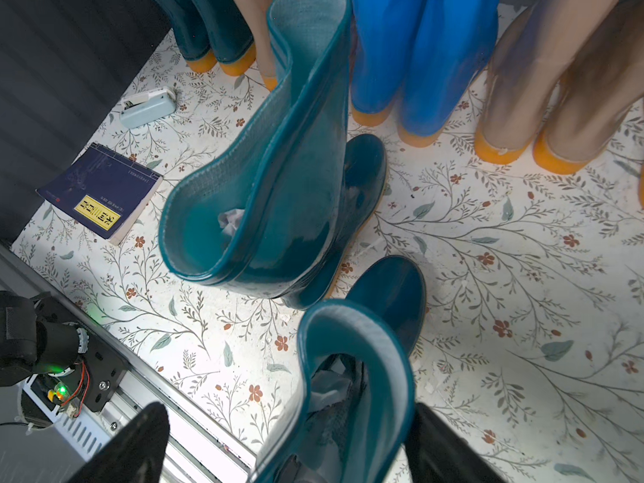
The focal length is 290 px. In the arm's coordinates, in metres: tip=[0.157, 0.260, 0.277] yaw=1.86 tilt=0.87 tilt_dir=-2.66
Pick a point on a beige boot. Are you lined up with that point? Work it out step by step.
Beige boot: pixel (613, 76)
Spot straight below the gripper: (342, 392)
Error right in the picture ~ 0.255 m
Error up in the picture ~ 0.240 m
Picture right, in the arm's axes = (cos(yaw), sin(yaw)) = (cos(1.86), sin(1.86)) = (-0.285, 0.958)
Picture up, in the arm's axes = (-sin(yaw), cos(yaw)) = (-0.958, -0.285)
Move = error right * picture right + error up * picture up = 0.255 * (-0.285, 0.958) + 0.240 * (-0.958, -0.285) = (-0.303, 0.176) m
Goal = tip + move = (0.157, 0.260) + (-0.303, 0.176) = (-0.146, 0.436) m
Length of the move = sqrt((-0.303)**2 + 0.176**2) = 0.350 m
Lined up (within 0.02 m)? 0.350 >= 0.02, so no
